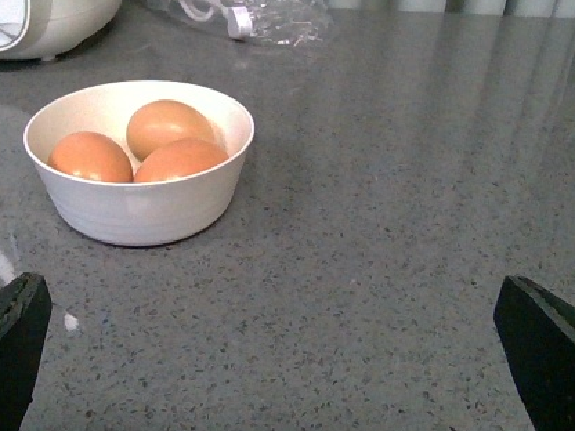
From the fingertips, the distance to the round white bowl seen at (123, 214) comes to 16.1 centimetres.
Measured from the fingertips, the smooth orange-brown egg seen at (86, 154) is 18.6 centimetres away.
